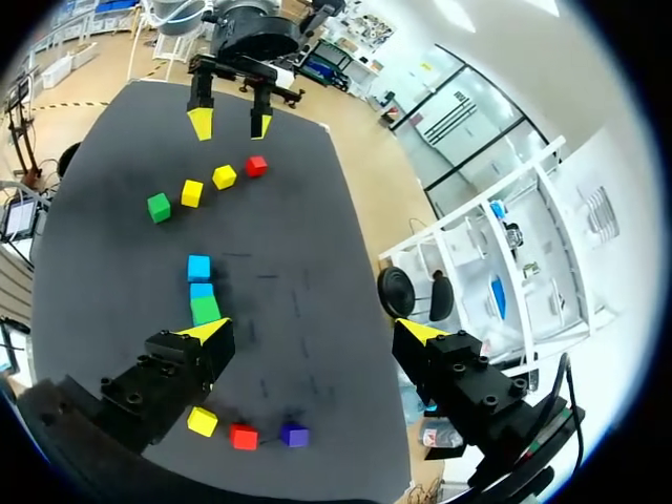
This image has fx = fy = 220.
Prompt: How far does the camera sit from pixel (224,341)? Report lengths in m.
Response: Close to 0.1 meters.

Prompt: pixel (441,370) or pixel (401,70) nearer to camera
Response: Looks like pixel (441,370).

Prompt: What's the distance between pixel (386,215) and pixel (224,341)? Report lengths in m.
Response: approx 2.3 meters

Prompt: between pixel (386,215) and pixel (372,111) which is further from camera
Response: That would be pixel (372,111).

